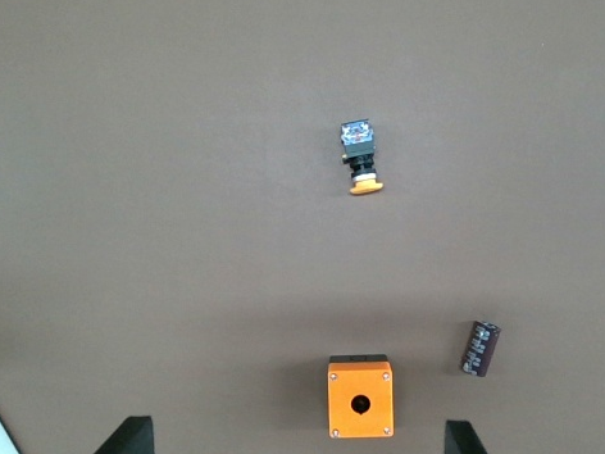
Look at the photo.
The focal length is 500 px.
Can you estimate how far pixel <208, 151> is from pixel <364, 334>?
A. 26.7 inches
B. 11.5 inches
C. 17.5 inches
B.

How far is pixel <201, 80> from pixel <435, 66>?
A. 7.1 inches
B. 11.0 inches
B.

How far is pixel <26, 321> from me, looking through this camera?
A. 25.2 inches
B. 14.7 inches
A.

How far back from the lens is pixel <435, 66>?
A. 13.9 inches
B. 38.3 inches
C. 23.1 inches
C.

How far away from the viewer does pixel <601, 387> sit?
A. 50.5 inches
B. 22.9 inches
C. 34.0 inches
B.

